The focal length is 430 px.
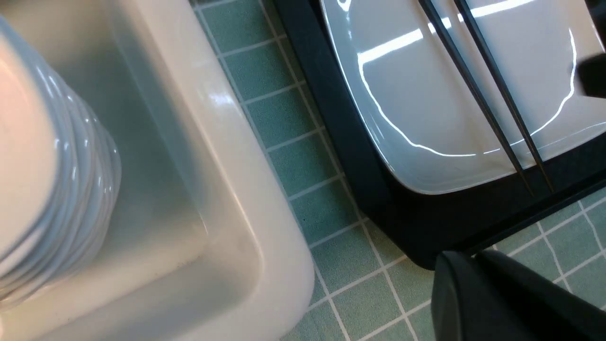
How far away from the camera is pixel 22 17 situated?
29.9 cm

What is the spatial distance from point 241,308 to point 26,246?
0.270 feet

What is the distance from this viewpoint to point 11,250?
155 millimetres

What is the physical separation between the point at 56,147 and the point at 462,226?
295 mm

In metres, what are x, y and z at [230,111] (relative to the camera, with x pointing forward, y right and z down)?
(0.173, -0.030, -0.026)

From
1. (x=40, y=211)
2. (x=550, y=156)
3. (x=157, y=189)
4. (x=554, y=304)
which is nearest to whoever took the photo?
(x=554, y=304)

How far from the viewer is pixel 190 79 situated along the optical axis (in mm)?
171

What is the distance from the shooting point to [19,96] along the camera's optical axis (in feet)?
0.518

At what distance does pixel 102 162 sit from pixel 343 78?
17.9 cm

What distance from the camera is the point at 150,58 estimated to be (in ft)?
0.601

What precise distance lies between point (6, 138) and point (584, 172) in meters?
0.422

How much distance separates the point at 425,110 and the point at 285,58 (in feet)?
0.404

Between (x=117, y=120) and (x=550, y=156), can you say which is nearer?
(x=117, y=120)

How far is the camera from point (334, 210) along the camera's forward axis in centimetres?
33.3

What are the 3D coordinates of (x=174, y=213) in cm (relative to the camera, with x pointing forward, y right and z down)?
(30.4, -9.3, 2.7)

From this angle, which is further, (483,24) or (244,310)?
(483,24)

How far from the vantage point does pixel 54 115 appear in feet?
0.534

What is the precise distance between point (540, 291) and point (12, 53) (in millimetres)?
184

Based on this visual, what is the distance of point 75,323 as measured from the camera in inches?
10.93

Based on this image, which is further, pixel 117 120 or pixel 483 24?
pixel 483 24

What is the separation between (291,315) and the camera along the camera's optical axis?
168 millimetres

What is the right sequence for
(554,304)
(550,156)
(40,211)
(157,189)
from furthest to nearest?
(550,156), (157,189), (40,211), (554,304)

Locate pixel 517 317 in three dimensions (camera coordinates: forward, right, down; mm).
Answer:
(87, 43, 29)
